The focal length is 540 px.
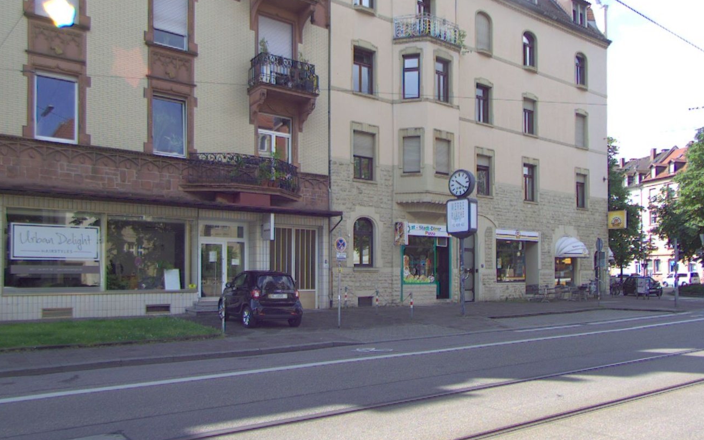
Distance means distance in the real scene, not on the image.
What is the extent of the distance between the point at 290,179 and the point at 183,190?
4.18 metres

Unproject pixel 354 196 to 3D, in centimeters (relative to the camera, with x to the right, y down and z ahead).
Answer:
(9, -91, 2235)

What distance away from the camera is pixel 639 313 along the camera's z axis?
21.7 m

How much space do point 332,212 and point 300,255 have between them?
2.12 m

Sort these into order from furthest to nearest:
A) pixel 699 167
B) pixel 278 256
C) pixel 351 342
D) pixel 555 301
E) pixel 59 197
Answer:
pixel 699 167, pixel 555 301, pixel 278 256, pixel 59 197, pixel 351 342

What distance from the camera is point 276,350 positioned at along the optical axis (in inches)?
427

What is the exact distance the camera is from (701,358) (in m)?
9.54

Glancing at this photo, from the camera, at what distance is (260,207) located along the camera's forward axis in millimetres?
19377

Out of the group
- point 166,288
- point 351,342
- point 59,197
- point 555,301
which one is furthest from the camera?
point 555,301

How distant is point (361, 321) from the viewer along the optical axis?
16.0m

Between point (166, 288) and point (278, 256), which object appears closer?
point (166, 288)

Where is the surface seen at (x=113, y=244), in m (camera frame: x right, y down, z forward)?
(-9.81, 0.94, 21.40)

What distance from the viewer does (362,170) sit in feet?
76.2

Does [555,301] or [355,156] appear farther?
[555,301]

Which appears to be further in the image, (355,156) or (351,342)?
(355,156)

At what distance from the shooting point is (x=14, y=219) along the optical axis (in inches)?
704

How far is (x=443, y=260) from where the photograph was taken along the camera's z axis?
25635 mm

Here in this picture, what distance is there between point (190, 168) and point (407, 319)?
8.67 meters

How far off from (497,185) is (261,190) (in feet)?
46.6

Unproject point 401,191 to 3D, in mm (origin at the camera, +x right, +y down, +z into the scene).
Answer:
(2083, -1165, 23447)

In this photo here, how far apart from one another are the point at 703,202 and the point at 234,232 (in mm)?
39944

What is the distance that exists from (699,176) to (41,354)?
161 feet

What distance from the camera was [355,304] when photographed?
21.4m
